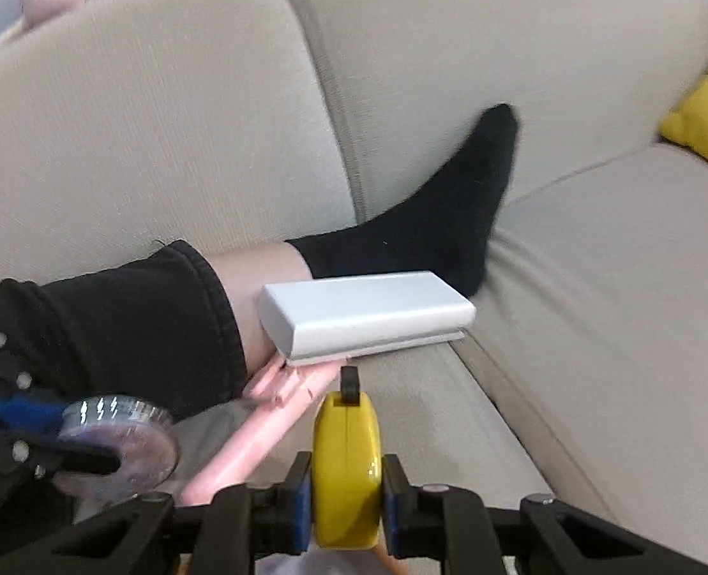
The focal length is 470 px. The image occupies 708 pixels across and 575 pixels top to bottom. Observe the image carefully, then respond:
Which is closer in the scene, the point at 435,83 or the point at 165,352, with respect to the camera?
the point at 165,352

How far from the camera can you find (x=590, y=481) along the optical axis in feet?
0.845

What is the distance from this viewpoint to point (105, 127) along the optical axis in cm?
30.0

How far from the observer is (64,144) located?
0.294m

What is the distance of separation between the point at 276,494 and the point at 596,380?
0.289m

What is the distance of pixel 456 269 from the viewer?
0.382 meters

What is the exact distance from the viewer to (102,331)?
269 millimetres

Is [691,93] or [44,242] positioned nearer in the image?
[44,242]

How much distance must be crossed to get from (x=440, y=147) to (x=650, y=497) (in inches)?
13.15

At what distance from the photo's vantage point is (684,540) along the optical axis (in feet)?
0.706

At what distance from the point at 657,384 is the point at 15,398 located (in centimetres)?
40.4

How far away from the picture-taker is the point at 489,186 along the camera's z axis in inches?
16.07

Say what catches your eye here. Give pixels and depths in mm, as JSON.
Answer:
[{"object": "yellow tape measure", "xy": [346, 471], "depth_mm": 109}, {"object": "black sock", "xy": [440, 222], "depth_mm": 389}, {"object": "white case", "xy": [367, 314], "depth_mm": 302}]

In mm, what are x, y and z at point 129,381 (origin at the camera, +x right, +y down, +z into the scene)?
(-147, 58, 279)

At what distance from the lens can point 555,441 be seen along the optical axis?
0.924 ft

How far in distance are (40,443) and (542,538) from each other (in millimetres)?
203

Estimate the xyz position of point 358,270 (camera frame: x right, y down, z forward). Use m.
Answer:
(0.003, -0.012, 0.352)
